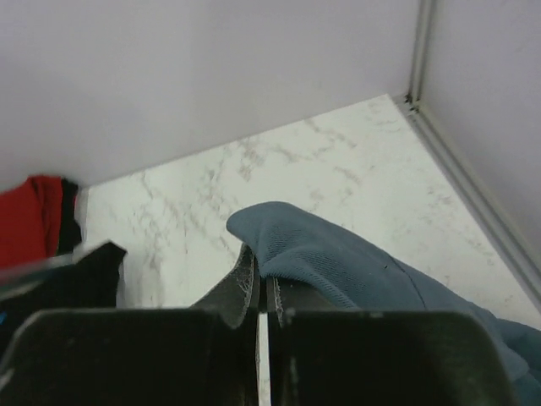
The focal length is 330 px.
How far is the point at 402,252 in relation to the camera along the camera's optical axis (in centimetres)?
55.1

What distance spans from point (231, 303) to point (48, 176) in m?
0.845

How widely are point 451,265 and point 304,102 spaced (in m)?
0.453

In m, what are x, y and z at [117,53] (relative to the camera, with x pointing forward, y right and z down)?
(0.591, -0.273, -0.271)

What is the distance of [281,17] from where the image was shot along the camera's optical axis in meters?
0.596

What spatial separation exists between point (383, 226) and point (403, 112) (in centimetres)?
31.6

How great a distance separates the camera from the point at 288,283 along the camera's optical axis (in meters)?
0.096

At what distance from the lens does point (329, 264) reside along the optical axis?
11.7 centimetres

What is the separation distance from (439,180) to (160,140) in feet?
1.958

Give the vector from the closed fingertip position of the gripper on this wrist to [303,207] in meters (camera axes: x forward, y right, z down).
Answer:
(0.497, 0.070, -0.013)

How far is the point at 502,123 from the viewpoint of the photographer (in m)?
0.523

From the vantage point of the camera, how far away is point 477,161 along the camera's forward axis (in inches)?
24.11

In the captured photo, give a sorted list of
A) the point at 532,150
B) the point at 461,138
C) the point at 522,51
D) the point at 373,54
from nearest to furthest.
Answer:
1. the point at 522,51
2. the point at 532,150
3. the point at 461,138
4. the point at 373,54

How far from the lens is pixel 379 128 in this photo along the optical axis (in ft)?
2.356

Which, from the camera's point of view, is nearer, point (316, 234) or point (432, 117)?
point (316, 234)

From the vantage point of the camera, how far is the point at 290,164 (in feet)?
2.353

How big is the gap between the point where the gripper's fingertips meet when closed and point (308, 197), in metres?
0.516

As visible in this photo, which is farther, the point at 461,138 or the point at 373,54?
the point at 373,54

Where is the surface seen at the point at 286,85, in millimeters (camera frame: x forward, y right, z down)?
(710, 37, -254)

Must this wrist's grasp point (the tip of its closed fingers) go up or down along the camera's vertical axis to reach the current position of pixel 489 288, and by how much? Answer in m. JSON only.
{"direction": "down", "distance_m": 0.105}

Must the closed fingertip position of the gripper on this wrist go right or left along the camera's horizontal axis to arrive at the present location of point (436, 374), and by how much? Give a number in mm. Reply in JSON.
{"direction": "right", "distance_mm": 17}

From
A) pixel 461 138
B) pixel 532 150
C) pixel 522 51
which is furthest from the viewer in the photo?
pixel 461 138

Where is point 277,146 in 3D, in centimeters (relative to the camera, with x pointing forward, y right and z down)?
(75.8, 2.0, -13.1)

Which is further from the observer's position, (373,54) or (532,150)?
(373,54)

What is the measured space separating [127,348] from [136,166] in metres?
0.840

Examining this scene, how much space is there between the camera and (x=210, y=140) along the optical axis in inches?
31.02

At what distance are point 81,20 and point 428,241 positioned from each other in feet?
2.239
